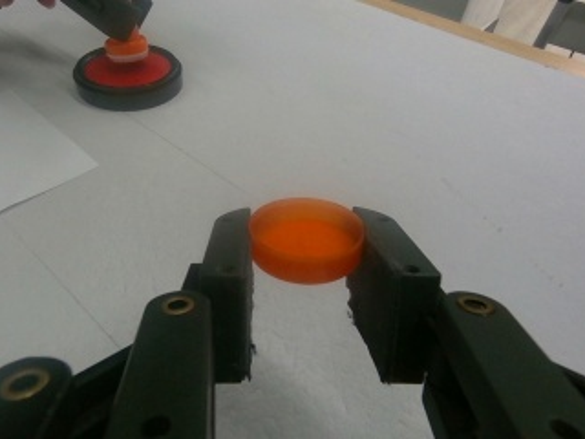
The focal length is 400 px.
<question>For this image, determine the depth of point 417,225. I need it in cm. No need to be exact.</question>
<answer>20 centimeters</answer>
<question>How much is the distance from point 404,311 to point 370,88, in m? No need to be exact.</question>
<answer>0.25 meters</answer>
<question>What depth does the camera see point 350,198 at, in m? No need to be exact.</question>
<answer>0.21 meters</answer>
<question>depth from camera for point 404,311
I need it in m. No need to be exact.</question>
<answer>0.07 meters</answer>
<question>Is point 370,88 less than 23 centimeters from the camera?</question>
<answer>no</answer>
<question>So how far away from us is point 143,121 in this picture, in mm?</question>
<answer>235 millimeters</answer>
